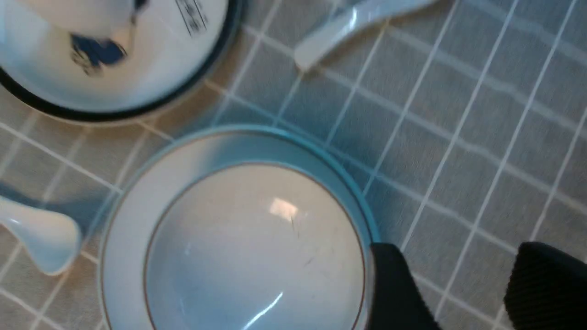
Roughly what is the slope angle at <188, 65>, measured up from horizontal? Approximately 30°
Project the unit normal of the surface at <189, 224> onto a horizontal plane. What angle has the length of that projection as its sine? Approximately 47°
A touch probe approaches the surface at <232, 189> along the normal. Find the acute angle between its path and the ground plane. Approximately 42°
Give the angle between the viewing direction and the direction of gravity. Approximately 10°
